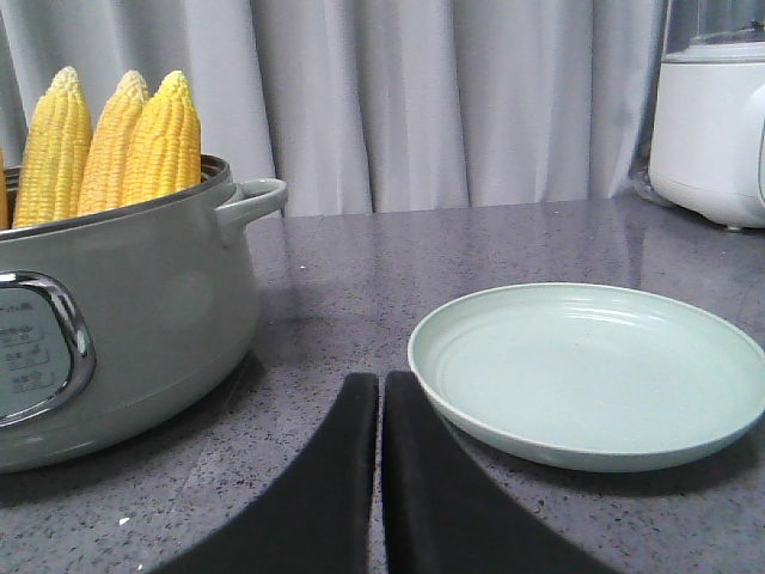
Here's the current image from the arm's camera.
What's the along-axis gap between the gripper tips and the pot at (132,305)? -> 6.8 inches
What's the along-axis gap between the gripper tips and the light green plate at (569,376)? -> 8.4 inches
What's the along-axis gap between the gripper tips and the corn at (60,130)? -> 13.3 inches
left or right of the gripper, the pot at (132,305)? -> left
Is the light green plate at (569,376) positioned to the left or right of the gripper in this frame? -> right
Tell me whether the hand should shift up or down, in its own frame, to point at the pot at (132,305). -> down
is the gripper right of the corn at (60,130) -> yes
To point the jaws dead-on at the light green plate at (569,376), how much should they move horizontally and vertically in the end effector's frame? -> right 4.6 inches, down 4.7 inches
